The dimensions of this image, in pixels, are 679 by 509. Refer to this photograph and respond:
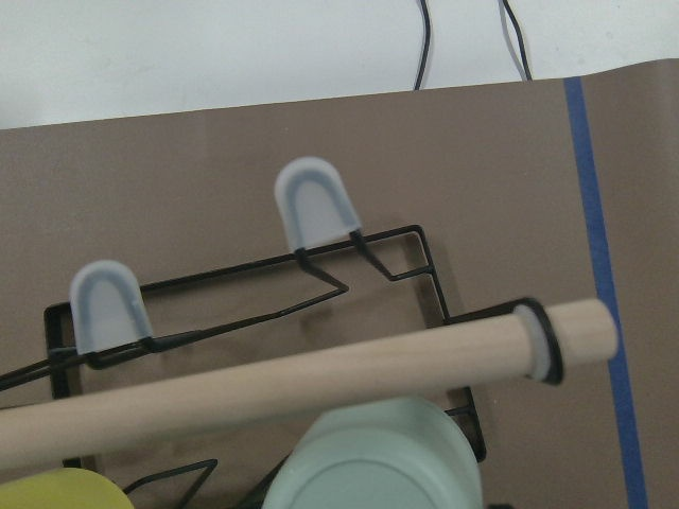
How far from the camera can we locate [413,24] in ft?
1.41

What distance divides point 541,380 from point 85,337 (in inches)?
4.67

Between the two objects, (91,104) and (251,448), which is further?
(91,104)

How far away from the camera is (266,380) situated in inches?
4.39

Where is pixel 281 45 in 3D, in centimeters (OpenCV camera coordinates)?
(-5.1, -18.8, 43.7)

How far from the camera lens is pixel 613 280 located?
0.925ft

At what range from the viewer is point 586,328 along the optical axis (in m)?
0.11

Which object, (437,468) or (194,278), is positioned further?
(194,278)

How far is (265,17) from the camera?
17.43 inches

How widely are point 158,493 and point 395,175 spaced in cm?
23.0

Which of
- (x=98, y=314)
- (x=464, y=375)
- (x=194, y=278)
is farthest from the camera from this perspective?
(x=194, y=278)

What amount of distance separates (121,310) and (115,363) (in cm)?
17.9

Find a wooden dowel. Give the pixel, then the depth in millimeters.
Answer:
(319,375), 111 millimeters

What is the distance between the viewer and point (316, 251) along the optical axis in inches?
11.60

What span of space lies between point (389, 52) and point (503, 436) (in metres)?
0.32

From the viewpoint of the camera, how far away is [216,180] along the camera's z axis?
31.1 centimetres

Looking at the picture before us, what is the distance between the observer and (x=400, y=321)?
288 millimetres

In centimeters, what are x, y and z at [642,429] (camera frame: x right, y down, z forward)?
(16.6, 9.5, 26.8)
